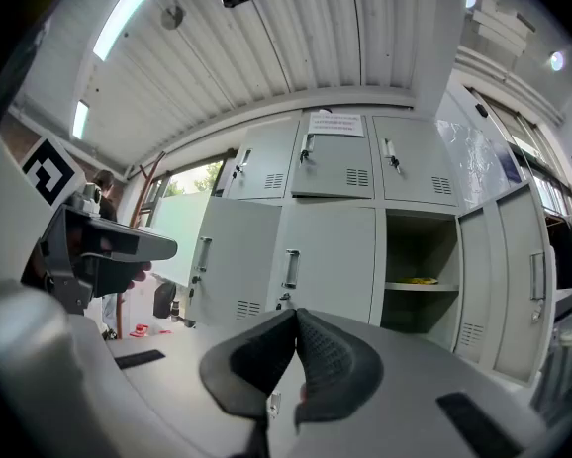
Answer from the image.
[INFO] pixel column 266, row 171 or pixel column 326, row 308 farther away: pixel column 266, row 171
[INFO] closest to lens, pixel column 181, row 202 or pixel column 379, row 213: pixel column 379, row 213
[INFO] how much farther pixel column 272, row 137 is than pixel column 385, row 259: 0.300 metres
